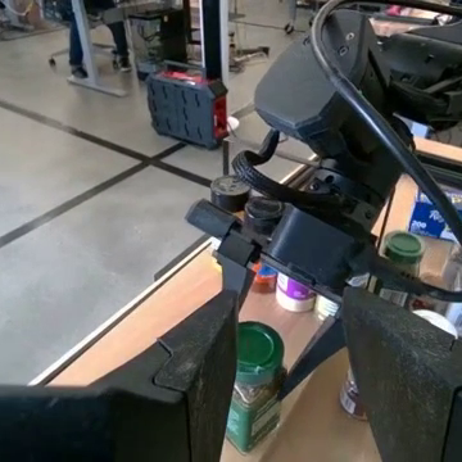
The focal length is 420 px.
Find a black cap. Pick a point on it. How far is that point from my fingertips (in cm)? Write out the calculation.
Where the fingertips would meet: pixel (287, 307), depth ≈ 11.0 cm
Black cap: pixel (230, 190), depth ≈ 43.5 cm
Ahead = object depth − fingertip depth = 43.5 − 11.0 = 32.5 cm
Right of the fingertips ≈ -3.0 cm
Down from the fingertips ≈ -6.5 cm
Straight-line distance = √(ahead² + right² + down²) = √(32.5² + (-3.0)² + (-6.5)²) = 33.3 cm
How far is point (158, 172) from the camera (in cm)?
241.7
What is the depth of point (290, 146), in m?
2.653
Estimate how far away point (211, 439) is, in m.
0.072
